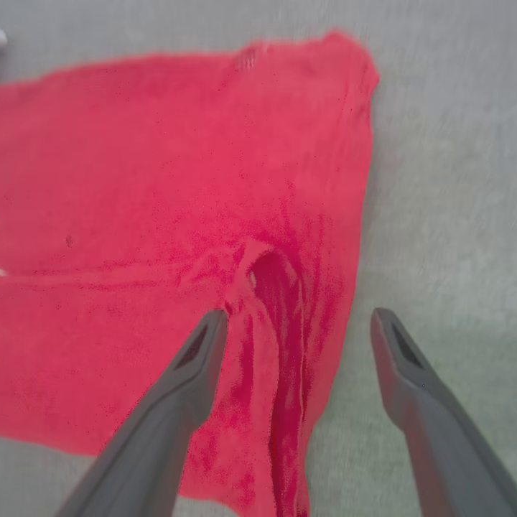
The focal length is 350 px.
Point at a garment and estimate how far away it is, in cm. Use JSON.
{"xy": [109, 198], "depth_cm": 20.1}
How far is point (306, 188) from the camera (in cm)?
16.4
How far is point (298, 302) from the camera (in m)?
0.156
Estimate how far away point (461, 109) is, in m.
0.174
